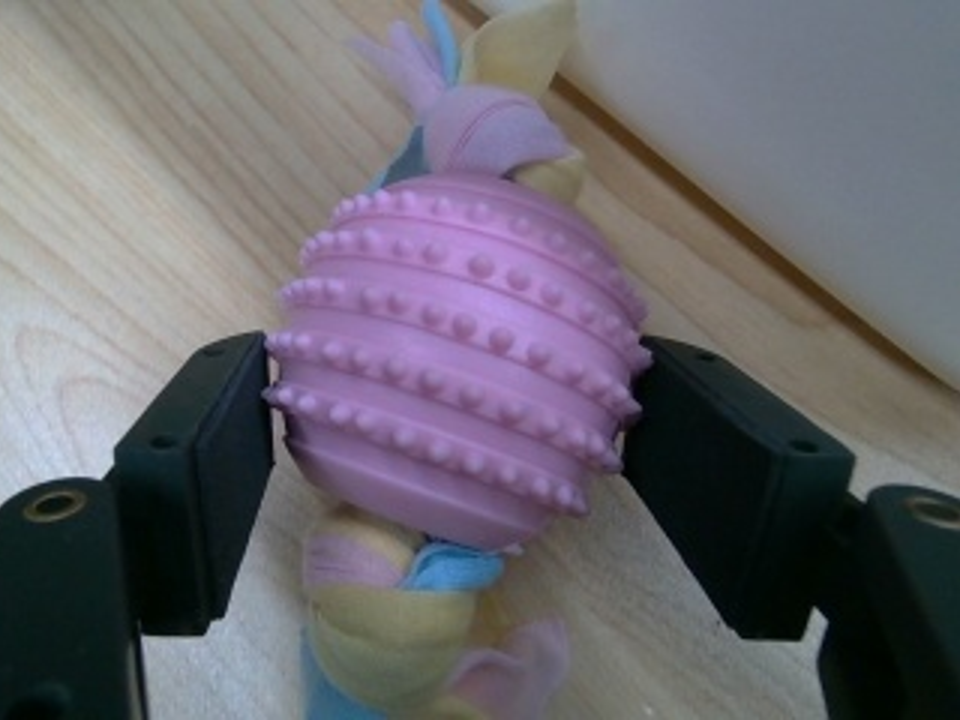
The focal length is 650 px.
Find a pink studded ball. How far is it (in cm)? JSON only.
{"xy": [457, 352], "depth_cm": 7.0}
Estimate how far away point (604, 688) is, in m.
0.12
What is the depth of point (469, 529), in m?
0.07
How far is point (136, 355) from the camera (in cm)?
13.3
